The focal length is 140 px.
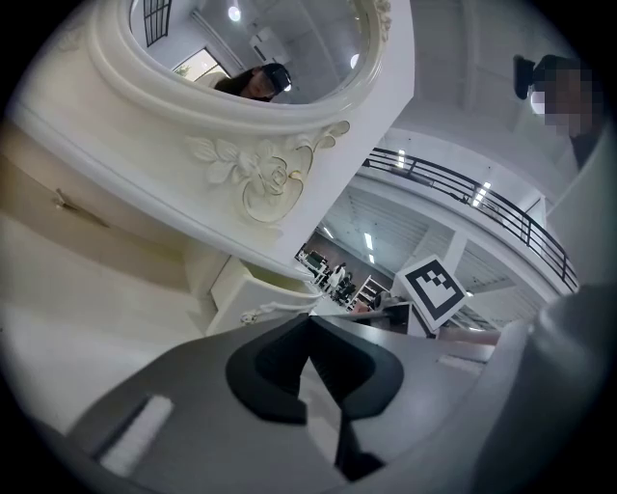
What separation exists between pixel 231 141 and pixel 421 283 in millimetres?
289

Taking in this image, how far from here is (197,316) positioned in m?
0.13

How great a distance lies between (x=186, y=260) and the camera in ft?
0.56

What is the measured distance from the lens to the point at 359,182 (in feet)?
8.37

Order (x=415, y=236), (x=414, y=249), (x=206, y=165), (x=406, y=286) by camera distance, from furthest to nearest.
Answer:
(x=414, y=249) → (x=415, y=236) → (x=206, y=165) → (x=406, y=286)

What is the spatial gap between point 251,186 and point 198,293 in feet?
0.58

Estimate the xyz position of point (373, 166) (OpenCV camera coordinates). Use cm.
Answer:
(146.1, -175.1, 282.7)

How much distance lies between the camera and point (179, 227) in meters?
0.08

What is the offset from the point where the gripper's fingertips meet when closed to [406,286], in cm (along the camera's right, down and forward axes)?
(8.4, -1.6, 0.8)

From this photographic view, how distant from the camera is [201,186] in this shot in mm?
171

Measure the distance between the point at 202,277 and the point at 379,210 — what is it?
328.3 centimetres

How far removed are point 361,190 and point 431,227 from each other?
4.609ft

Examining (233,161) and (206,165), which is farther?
(233,161)

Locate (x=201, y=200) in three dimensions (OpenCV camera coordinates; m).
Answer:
(-0.155, -0.066, 0.180)

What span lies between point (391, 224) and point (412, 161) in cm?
142.2

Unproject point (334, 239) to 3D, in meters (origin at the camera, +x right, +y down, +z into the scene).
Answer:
(0.990, -0.216, 5.345)

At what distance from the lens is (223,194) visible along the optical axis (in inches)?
7.89

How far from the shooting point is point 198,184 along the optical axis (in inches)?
6.59

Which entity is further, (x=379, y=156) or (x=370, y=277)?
(x=370, y=277)

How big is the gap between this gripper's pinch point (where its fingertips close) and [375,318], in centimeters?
6.5

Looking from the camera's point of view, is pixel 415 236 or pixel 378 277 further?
pixel 378 277

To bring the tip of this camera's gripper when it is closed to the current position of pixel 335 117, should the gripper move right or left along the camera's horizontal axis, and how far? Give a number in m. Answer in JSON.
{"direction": "right", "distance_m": 0.050}

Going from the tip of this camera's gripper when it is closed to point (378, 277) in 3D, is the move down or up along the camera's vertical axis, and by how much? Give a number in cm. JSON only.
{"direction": "down", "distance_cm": 101.1}

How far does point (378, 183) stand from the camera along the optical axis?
92.57 inches

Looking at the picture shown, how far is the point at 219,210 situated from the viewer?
0.21 meters

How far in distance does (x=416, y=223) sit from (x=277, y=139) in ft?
9.53

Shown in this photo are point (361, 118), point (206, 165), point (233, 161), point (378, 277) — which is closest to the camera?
point (206, 165)
